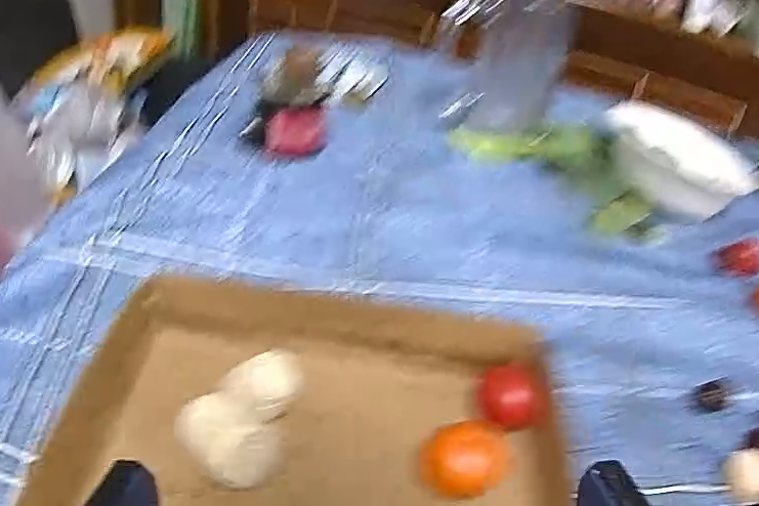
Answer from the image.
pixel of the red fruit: 510,394
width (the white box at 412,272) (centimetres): No white box in this image
